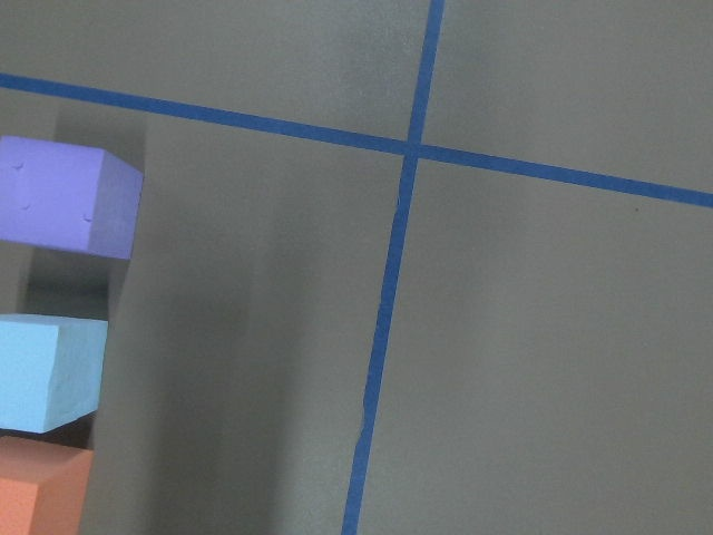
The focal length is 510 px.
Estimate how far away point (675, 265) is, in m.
0.362
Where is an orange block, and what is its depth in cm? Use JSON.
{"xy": [42, 476], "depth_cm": 29.4}
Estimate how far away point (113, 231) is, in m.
0.324
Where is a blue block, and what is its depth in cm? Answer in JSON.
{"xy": [50, 353], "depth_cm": 28.4}
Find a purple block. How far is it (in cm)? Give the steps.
Location: (68, 195)
Opposite edges: (58, 248), (73, 145)
Size in pixels = √((73 - 58)² + (248 - 145)²) = 104 px
True size ≈ 6.1 cm
Depth = focal length × true size / size in pixels = 510 × 6.1 / 104 = 29.9 cm
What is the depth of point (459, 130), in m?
0.365
